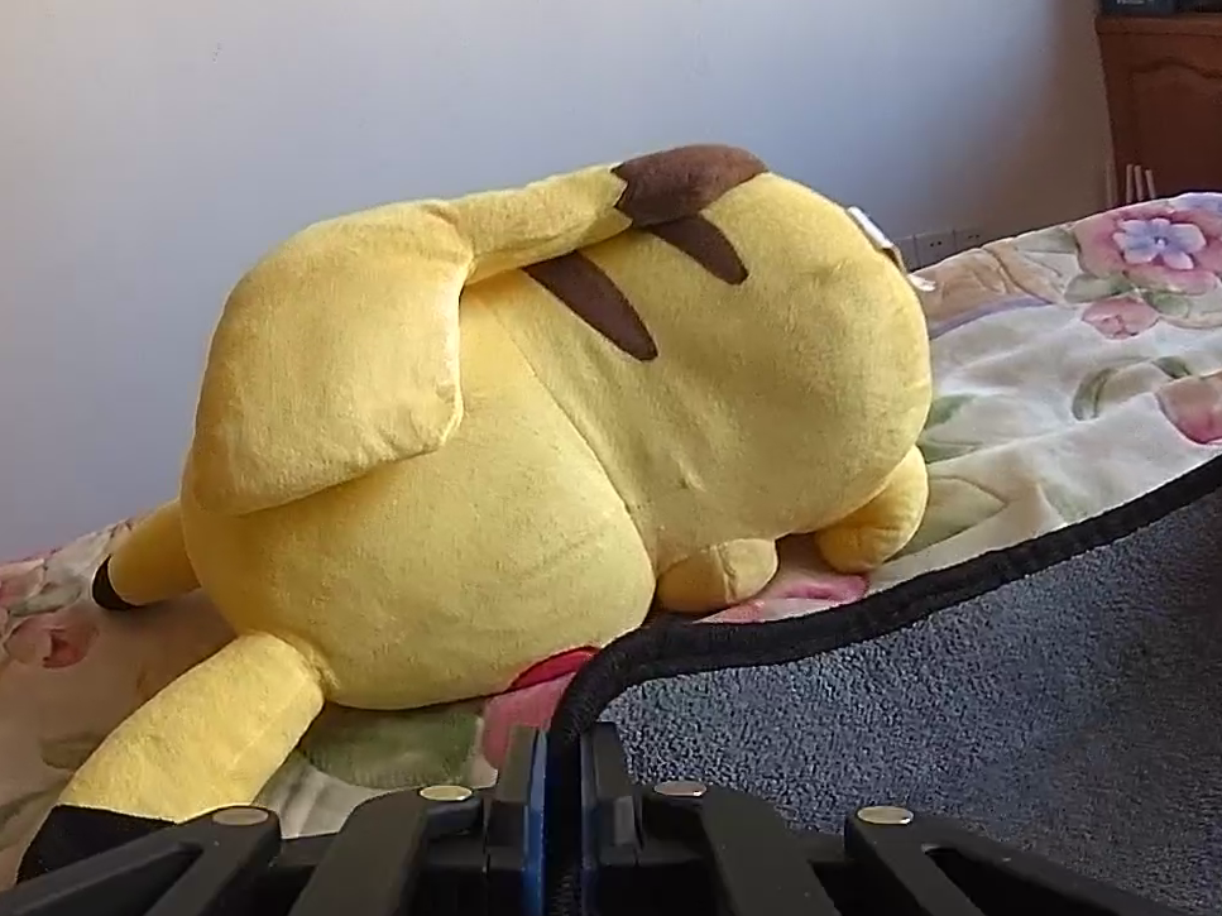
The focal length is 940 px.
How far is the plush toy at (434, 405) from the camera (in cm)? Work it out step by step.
Physical size ≈ 21.9 cm
Opposite edges: (362, 211), (531, 667)
Size in the image = √((531 - 362)² + (667 - 211)²) = 486 px
Depth = focal length · physical size / size in the image = 940 · 21.9 / 486 = 42.4 cm
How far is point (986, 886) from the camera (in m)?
0.080
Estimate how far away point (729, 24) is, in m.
1.293
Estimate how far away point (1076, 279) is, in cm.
70.4
